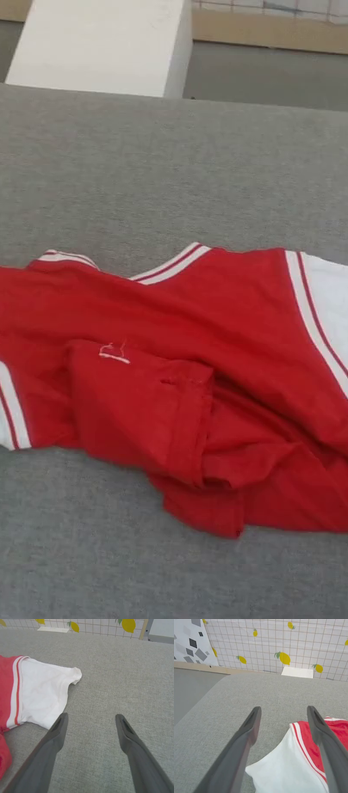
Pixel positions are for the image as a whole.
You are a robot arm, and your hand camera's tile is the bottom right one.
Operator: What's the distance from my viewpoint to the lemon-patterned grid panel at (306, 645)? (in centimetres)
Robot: 72 cm.
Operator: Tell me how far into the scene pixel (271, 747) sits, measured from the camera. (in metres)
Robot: 0.21 m.
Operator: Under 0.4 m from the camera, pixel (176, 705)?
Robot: No.
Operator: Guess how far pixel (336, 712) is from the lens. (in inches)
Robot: 10 in.
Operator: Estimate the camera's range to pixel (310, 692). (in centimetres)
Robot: 31 cm.
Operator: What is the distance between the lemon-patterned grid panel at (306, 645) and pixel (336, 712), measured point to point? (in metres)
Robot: 0.64 m.
